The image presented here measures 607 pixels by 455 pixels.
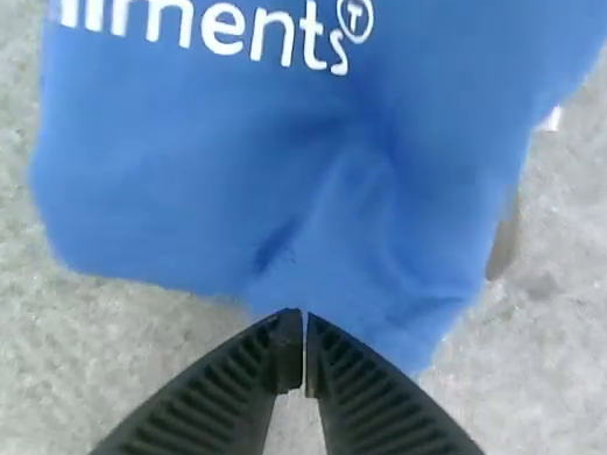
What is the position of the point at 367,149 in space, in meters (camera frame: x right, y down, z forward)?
(0.020, -0.025, 0.167)

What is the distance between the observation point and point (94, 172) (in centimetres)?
17.0

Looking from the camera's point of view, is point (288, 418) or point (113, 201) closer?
point (113, 201)

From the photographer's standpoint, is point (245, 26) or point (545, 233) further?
point (545, 233)

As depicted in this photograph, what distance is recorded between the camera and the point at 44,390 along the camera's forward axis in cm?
24.9

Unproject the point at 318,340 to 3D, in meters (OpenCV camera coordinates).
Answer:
(0.004, 0.026, 0.122)

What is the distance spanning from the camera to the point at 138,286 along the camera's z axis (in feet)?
0.78

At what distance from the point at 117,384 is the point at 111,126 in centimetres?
13.5

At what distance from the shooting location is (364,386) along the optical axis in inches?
4.10

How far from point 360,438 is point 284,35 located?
0.12m

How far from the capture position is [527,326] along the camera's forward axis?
0.24 m

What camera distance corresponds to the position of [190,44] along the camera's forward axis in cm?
15.7

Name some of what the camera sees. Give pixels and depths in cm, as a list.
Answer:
- blue shirt (304, 148): 17.0 cm

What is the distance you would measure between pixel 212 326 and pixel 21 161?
0.11 metres

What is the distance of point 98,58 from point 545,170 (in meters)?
0.18

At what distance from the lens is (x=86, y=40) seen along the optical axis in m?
0.16

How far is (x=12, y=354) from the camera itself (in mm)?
246

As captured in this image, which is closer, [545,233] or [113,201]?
[113,201]
